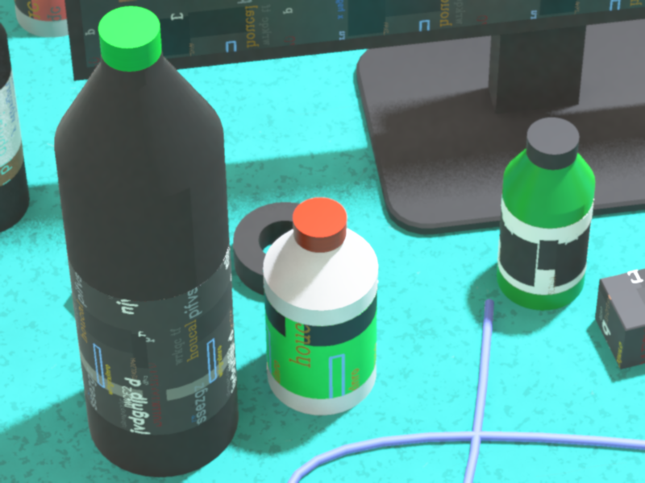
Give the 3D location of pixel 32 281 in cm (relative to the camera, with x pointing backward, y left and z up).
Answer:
(-152.3, 17.8, -2.5)

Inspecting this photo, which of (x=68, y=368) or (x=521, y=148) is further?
(x=521, y=148)

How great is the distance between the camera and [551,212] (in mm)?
1440

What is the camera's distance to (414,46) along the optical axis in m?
1.647

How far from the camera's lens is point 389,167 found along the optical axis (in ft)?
5.159

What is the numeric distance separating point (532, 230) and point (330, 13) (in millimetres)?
184

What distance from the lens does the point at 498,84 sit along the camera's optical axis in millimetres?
1584

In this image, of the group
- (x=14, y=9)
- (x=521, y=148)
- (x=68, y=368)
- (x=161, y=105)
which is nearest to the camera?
(x=161, y=105)

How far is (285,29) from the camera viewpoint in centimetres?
150.7

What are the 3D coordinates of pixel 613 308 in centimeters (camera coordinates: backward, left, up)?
(-145.9, -17.1, -4.0)

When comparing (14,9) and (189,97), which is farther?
(14,9)

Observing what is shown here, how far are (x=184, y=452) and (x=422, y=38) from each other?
30.8cm

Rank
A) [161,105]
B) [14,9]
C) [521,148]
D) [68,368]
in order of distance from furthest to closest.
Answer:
[14,9] > [521,148] > [68,368] > [161,105]

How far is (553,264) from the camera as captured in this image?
4.833 feet

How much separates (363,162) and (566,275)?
6.87 inches

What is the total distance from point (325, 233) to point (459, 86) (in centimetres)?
28.9

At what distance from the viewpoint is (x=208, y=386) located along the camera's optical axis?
137.9 cm

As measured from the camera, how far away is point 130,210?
1.255 m

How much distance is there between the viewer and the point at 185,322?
1327 millimetres

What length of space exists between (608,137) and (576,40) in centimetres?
6.8

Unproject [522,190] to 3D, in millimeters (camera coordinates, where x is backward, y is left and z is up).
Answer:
(-1443, -116, 30)

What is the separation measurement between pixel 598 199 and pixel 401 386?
190mm
